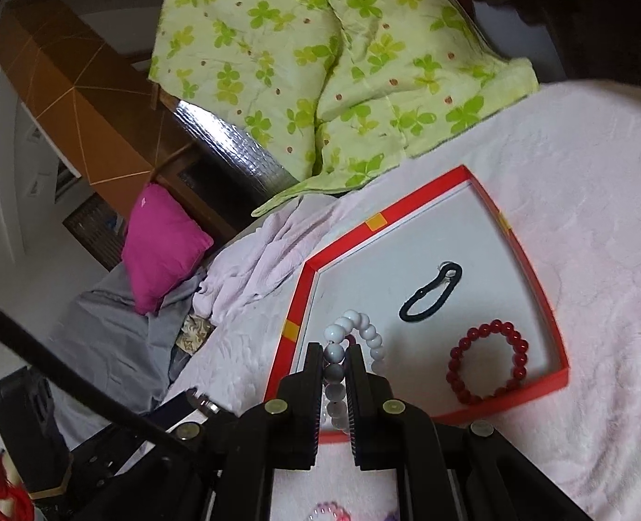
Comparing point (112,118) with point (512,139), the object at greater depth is point (112,118).
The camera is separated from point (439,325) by 21.6 cm.
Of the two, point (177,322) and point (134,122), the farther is point (134,122).
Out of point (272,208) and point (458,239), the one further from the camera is point (272,208).
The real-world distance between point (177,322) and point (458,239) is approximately 75.3 cm.
